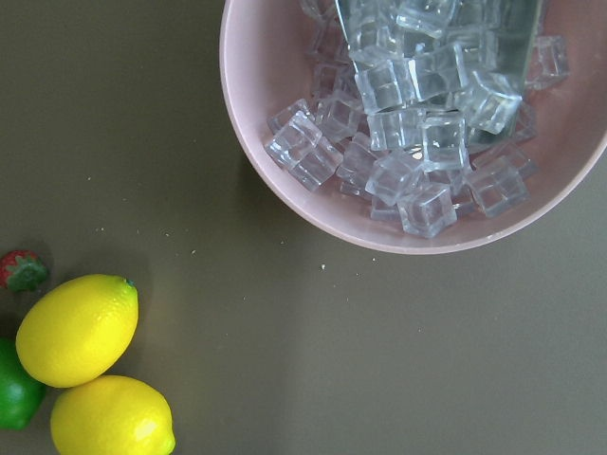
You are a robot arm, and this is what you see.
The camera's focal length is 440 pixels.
The surface at (x=571, y=363) has a depth from the camera of 0.31 meters.
The surface at (x=541, y=322) has a depth from the camera of 0.31 meters.
The surface at (x=594, y=114) has a depth from the camera of 0.22 meters.
The surface at (x=334, y=393) has a depth from the camera of 0.33 meters.
